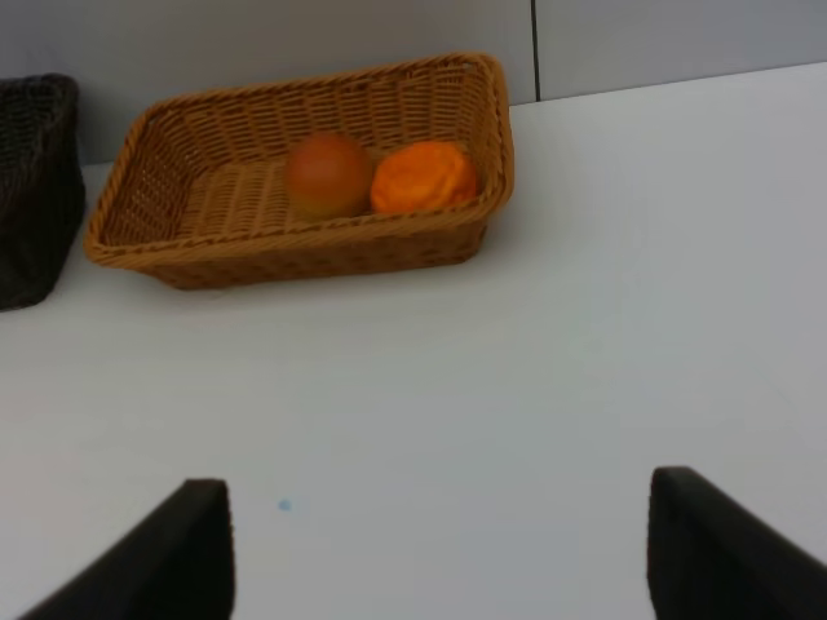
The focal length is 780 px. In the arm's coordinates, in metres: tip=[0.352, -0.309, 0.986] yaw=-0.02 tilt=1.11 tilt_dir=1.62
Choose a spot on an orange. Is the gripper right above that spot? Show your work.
Orange: at (425, 176)
Where the gripper would land: below the image
Error right in the image ~ -0.027 m
Error up in the image ~ 0.352 m
Image right, in the arm's axes = (cos(yaw), sin(yaw)) = (cos(-0.02), sin(-0.02)) = (1.000, -0.020)
Image up, in the arm's axes = (-sin(yaw), cos(yaw)) = (0.020, 1.000)
Move = error right * image right + error up * image up = -0.027 * (1.000, -0.020) + 0.352 * (0.020, 1.000) = (-0.020, 0.353) m
Target = tip + move = (0.352, -0.309) + (-0.020, 0.353) = (0.332, 0.044) m
Length of the move = sqrt((-0.020)**2 + 0.353**2) = 0.354 m
Lined up (within 0.02 m)? 0.354 >= 0.02, so no
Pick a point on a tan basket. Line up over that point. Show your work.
Tan basket: at (299, 252)
Where the gripper would land: below the image
Error right in the image ~ -0.114 m
Error up in the image ~ 0.312 m
Image right, in the arm's axes = (cos(yaw), sin(yaw)) = (cos(-0.02), sin(-0.02)) = (1.000, -0.020)
Image up, in the arm's axes = (-sin(yaw), cos(yaw)) = (0.020, 1.000)
Move = error right * image right + error up * image up = -0.114 * (1.000, -0.020) + 0.312 * (0.020, 1.000) = (-0.108, 0.314) m
Target = tip + move = (0.352, -0.309) + (-0.108, 0.314) = (0.244, 0.005) m
Length of the move = sqrt((-0.108)**2 + 0.314**2) = 0.332 m
Already lined up (within 0.02 m)? 0.332 >= 0.02, so no
